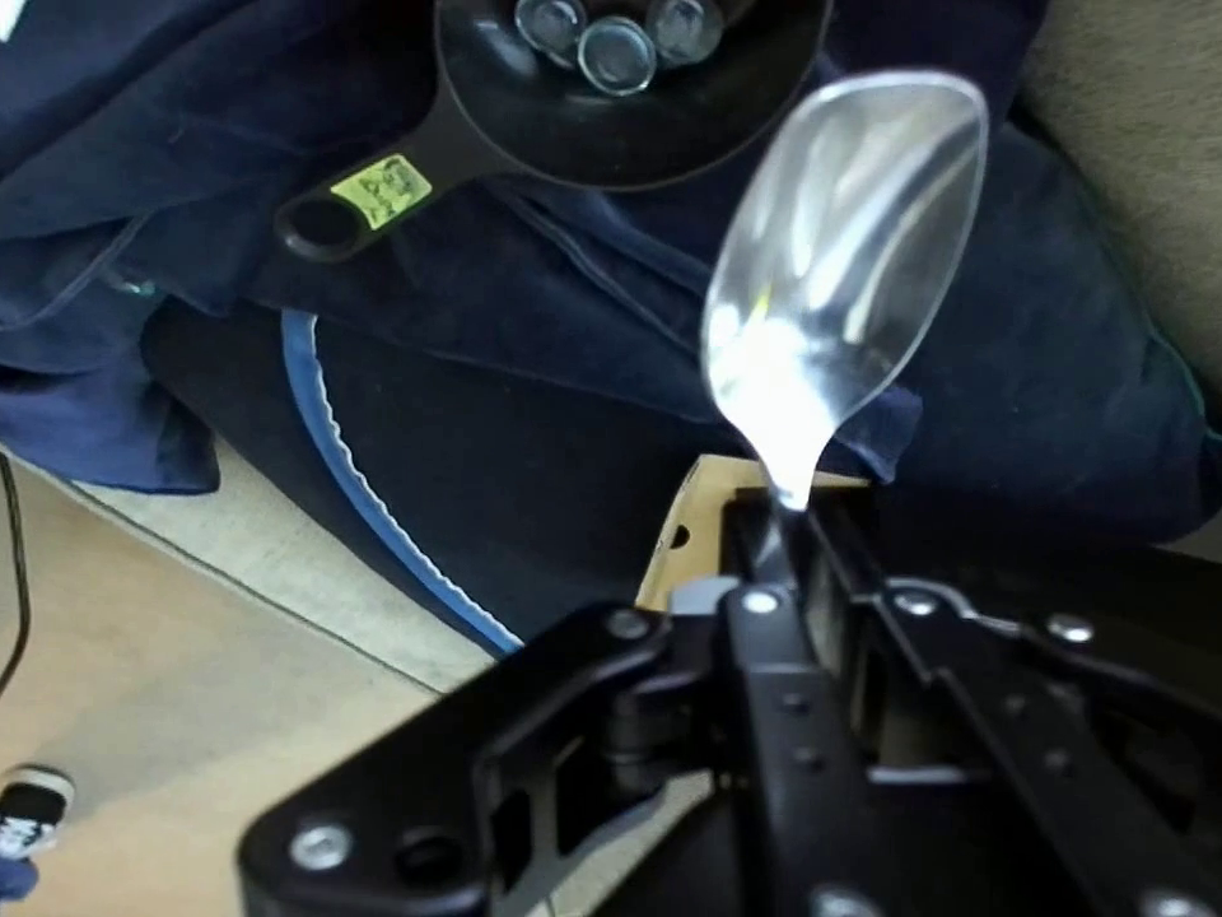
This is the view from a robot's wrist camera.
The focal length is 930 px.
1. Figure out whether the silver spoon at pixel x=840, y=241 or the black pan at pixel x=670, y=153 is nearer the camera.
The silver spoon is the nearer one.
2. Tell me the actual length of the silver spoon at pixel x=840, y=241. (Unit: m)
close to 0.064m
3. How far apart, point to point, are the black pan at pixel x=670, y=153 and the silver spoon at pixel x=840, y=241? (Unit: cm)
Looks like 10.8cm.
